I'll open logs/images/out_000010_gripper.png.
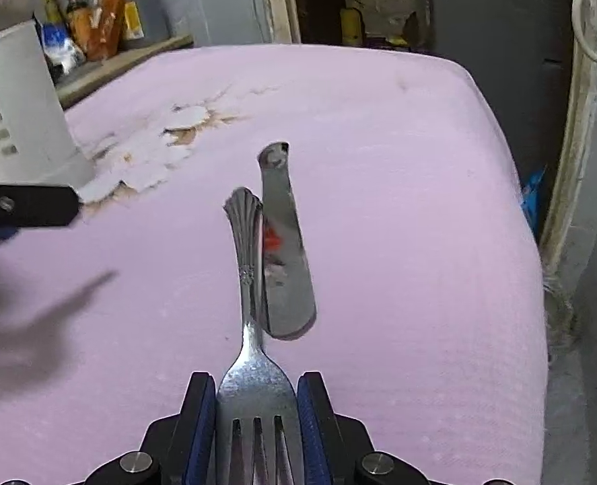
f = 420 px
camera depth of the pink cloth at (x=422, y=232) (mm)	182
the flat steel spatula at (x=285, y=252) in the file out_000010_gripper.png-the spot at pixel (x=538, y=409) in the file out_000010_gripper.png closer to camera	spot at pixel (x=538, y=409) in the file out_000010_gripper.png
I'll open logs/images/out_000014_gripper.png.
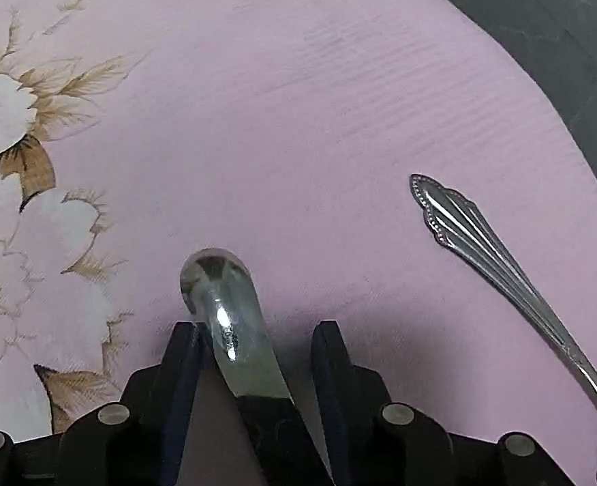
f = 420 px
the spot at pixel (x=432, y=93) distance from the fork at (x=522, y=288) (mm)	85
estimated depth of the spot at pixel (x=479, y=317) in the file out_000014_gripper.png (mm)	128
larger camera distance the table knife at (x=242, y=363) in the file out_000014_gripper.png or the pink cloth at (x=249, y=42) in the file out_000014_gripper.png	pink cloth
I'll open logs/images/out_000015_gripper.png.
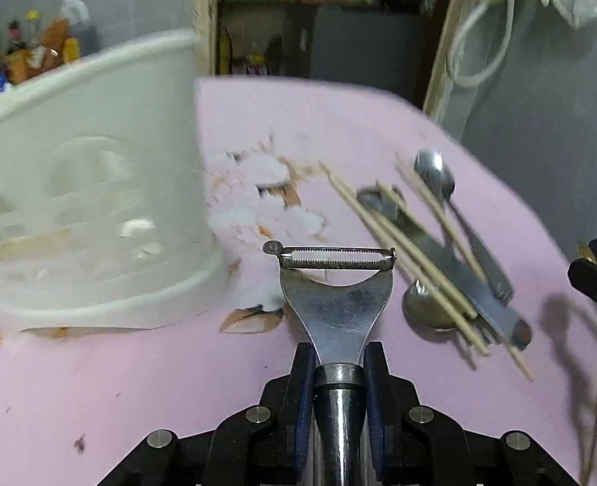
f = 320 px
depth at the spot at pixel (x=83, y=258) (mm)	114
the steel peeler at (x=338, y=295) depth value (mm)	131
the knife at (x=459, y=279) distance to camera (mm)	180
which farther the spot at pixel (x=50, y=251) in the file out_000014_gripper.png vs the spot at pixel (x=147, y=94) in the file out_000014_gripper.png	spot at pixel (x=147, y=94) in the file out_000014_gripper.png
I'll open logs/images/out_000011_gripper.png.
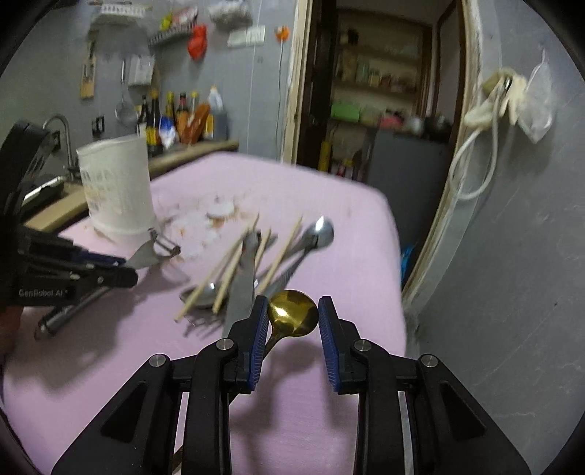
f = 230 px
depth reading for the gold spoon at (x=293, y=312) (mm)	115
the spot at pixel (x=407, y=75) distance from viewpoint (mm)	1390
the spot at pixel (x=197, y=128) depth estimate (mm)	785
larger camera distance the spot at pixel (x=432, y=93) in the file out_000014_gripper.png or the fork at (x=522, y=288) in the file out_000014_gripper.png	spot at pixel (x=432, y=93) in the file out_000014_gripper.png
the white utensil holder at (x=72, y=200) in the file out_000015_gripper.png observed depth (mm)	96
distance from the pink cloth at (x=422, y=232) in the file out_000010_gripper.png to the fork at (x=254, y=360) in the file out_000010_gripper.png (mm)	97
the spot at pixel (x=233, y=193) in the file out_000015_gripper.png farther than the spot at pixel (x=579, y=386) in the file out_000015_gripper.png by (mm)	111
